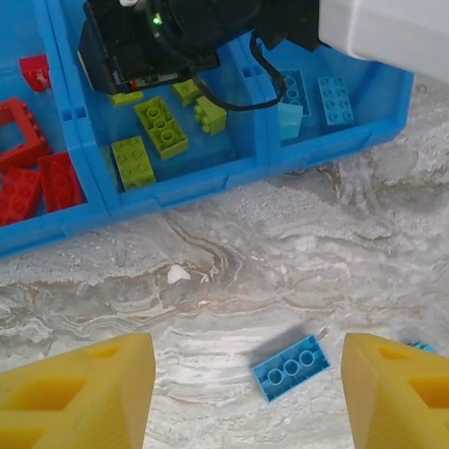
To swap the red lego at (10, 111) and the lime green brick at (169, 138), which way should someone at the camera slide the red lego at (10, 111), left or right?
=> right
Which direction, right or left as seen in the image, should the red lego at (10, 111) be nudged to get it closer to the lime green brick at (169, 138)?
=> right
Which side of the image, right or left, is nearer to the light blue brick at (293, 367)?
=> right
If a gradient fades the image to black at its top edge, which of the light blue brick at (293, 367) or the red lego at (10, 111) would be dimmed more?
=> the red lego
